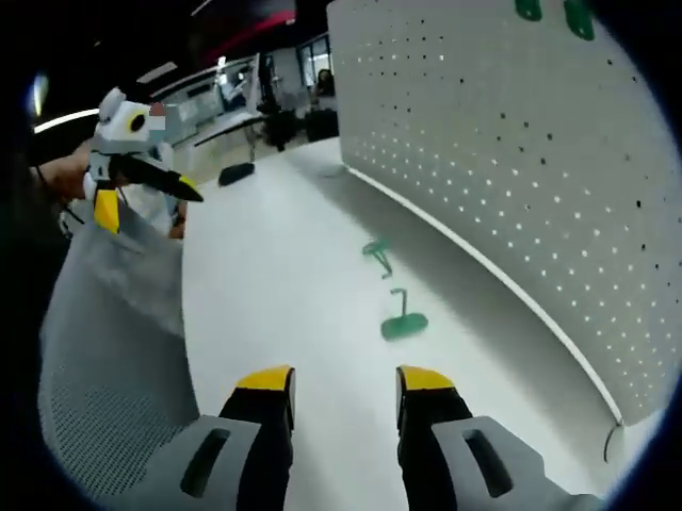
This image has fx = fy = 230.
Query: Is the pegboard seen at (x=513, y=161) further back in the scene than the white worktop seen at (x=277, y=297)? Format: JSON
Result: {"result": false}
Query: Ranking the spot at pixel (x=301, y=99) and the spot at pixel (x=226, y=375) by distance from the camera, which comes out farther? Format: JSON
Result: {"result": "spot at pixel (x=301, y=99)"}
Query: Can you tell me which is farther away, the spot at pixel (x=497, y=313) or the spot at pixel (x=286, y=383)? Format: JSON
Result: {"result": "spot at pixel (x=497, y=313)"}
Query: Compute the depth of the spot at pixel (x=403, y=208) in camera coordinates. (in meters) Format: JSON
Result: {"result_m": 0.340}
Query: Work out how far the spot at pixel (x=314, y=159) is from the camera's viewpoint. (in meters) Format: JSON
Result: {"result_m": 0.514}
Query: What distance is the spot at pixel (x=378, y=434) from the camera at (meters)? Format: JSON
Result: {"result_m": 0.140}
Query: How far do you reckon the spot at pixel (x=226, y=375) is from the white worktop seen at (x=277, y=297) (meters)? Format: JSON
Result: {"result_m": 0.103}
